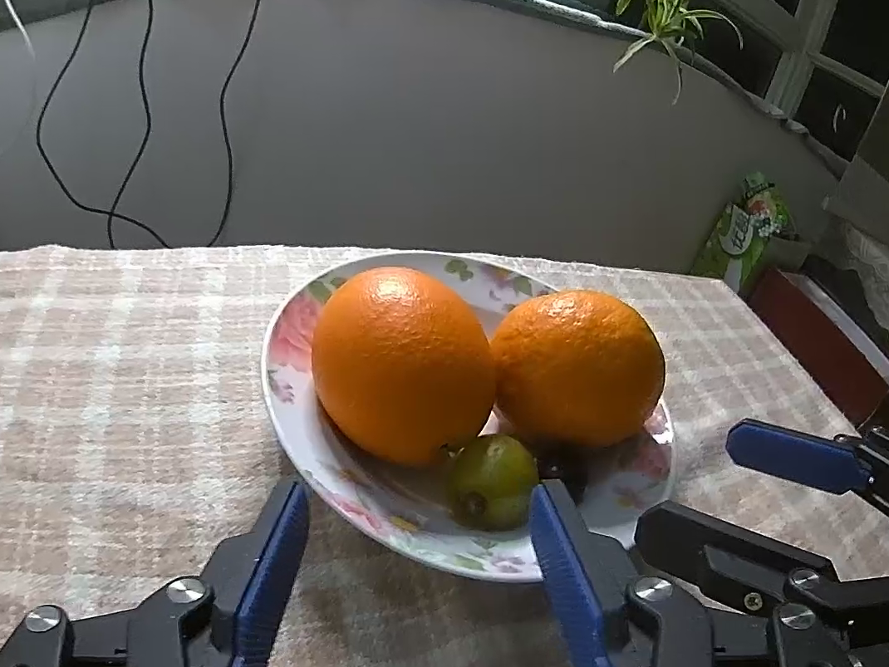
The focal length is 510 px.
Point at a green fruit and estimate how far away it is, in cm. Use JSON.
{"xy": [492, 476], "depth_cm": 16.8}
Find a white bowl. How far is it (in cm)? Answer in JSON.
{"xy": [399, 506], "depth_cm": 16.7}
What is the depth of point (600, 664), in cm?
6.4
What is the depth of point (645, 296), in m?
0.372
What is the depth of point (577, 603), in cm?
7.9
